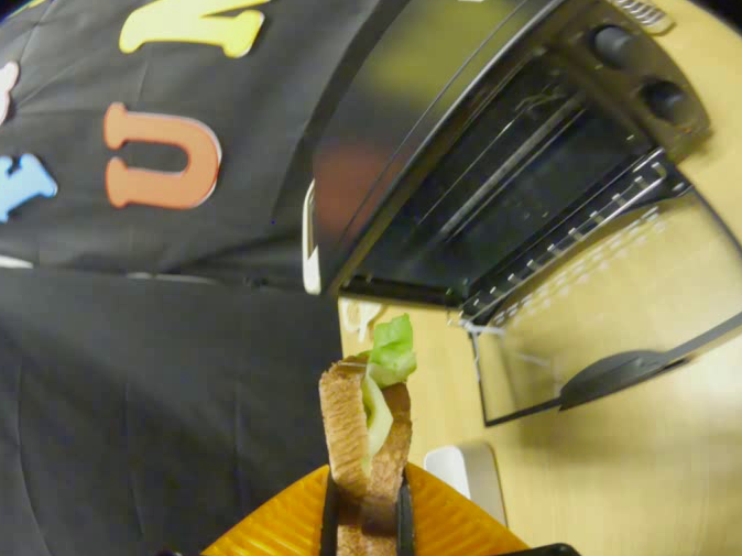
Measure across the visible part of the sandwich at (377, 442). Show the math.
Physical size ≈ 3.1 cm
Opposite edges: (327, 442), (410, 442)
Apparent size = 410 - 327 = 83 px
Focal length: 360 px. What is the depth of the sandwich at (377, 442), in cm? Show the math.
Depth = focal length × physical size / apparent size = 360 × 3.1 / 83 = 13.4 cm
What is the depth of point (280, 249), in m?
0.85
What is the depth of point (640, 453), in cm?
20.1
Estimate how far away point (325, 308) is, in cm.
105.4
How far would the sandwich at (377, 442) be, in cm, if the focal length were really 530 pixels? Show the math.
Depth = focal length × physical size / apparent size = 530 × 3.1 / 83 = 19.8 cm
